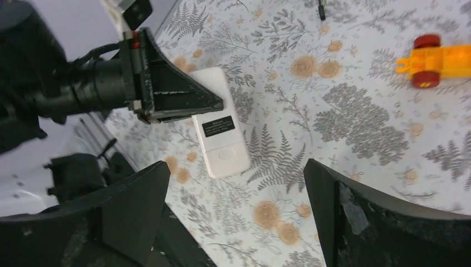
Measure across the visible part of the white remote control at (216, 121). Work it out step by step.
True span: about 5.1 cm
Edge pixels: (196, 128), (237, 116)
Span in the image = sqrt((237 - 196)^2 + (128 - 116)^2) = 43 px
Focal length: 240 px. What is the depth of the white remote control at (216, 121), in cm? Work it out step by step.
Depth = focal length * true span / span in the image = 240 * 5.1 / 43 = 28.5 cm
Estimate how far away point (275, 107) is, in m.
0.39
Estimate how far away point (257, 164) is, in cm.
38.1
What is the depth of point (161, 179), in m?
0.14
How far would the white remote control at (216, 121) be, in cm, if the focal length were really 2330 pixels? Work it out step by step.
Depth = focal length * true span / span in the image = 2330 * 5.1 / 43 = 276.3 cm
